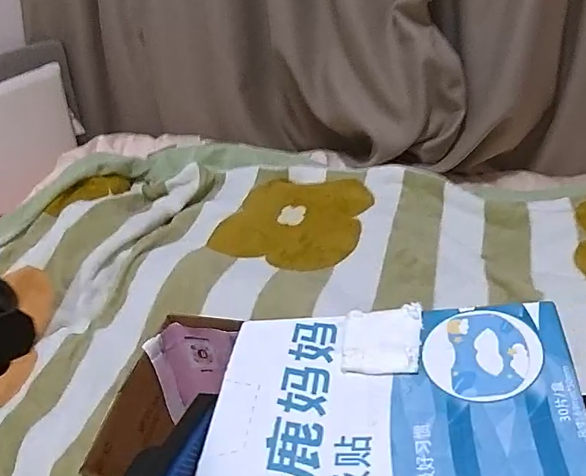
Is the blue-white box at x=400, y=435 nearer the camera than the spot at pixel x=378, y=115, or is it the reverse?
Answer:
The blue-white box at x=400, y=435 is closer to the camera.
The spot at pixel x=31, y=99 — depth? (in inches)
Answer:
I'd say 39.3 in.
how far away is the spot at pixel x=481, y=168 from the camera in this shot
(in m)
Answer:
0.881 m, roughly.
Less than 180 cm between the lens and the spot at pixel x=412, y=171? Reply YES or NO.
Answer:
YES.
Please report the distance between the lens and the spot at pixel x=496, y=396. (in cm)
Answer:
That's 7.9 cm.
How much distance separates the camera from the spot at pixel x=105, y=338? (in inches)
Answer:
Around 22.3 in.
